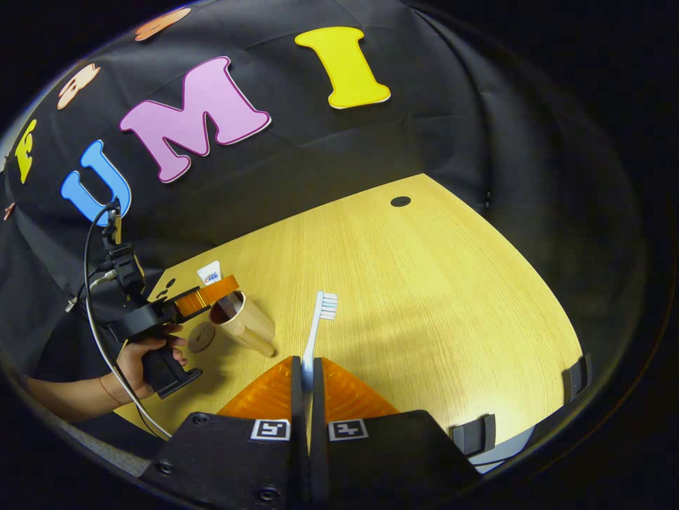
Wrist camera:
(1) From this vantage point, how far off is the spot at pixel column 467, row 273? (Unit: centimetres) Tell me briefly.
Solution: Close to 32.9 centimeters.
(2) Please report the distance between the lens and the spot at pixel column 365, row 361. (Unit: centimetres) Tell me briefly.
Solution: Close to 27.7 centimeters.
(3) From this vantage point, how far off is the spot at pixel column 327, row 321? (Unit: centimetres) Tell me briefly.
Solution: Close to 35.6 centimeters.
